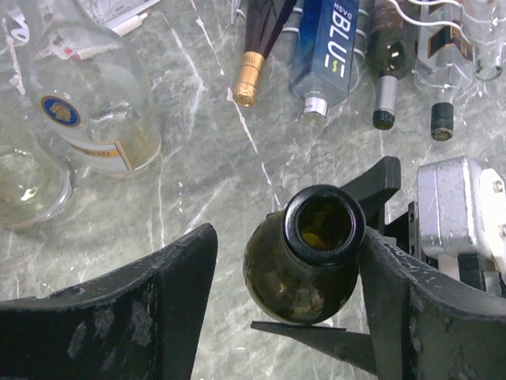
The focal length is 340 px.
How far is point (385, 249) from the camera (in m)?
0.112
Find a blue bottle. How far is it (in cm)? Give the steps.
Position in the image: (319, 82)
Endpoints: (294, 53), (352, 59)
Apparent size = √((352 - 294)² + (59 - 53)²) = 58 px
True size ≈ 7.5 cm
Depth = focal length × true size / apparent size = 340 × 7.5 / 58 = 44.0 cm
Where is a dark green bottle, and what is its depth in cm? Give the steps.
Position in the image: (394, 33)
Endpoints: (367, 63), (413, 67)
Apparent size = √((413 - 367)² + (67 - 63)²) = 46 px
True size ≈ 6.6 cm
Depth = focal length × true size / apparent size = 340 × 6.6 / 46 = 48.8 cm
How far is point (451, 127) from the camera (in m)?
0.459
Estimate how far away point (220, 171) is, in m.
0.414
